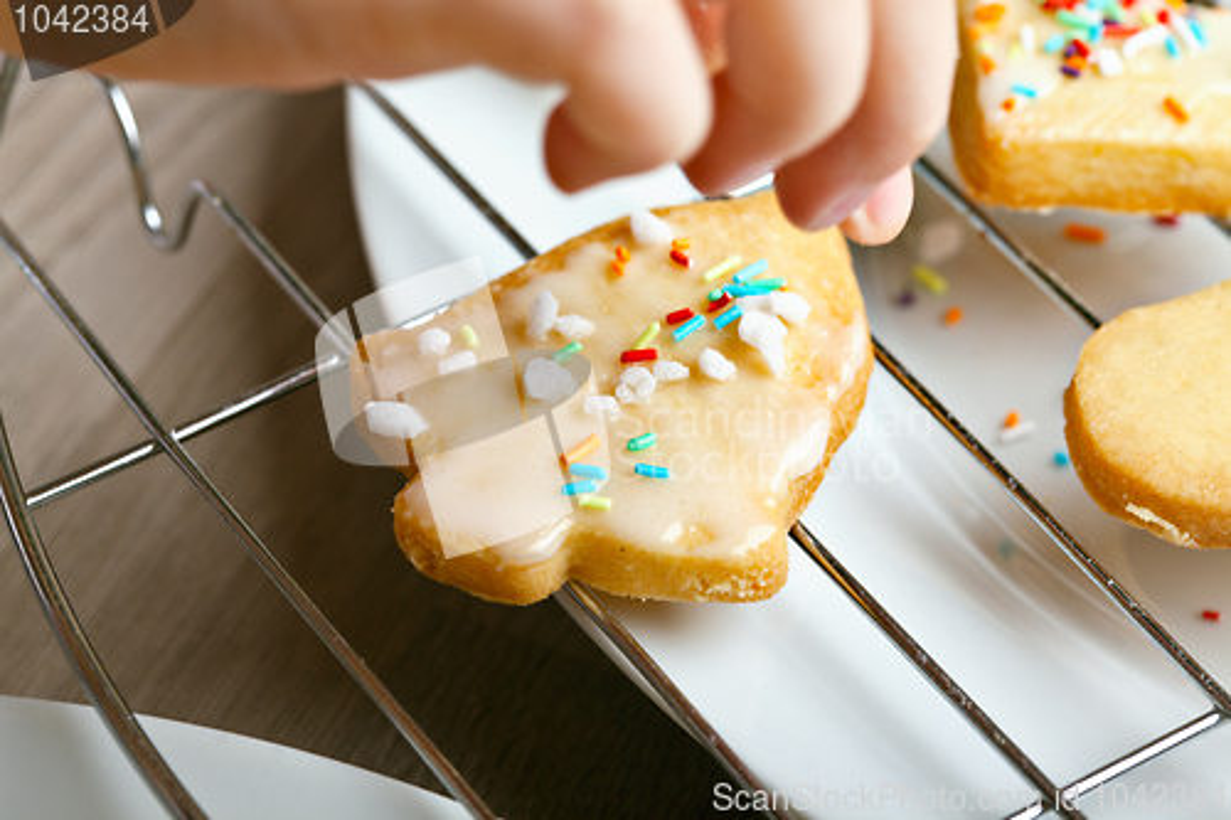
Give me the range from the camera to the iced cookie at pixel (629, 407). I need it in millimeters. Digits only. 168
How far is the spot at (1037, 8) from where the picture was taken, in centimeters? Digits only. 20.2
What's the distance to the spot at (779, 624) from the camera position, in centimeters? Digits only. 16.8
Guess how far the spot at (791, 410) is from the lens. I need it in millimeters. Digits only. 169
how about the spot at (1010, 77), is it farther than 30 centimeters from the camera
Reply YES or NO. NO
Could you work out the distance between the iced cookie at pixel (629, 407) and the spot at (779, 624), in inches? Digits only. 1.1
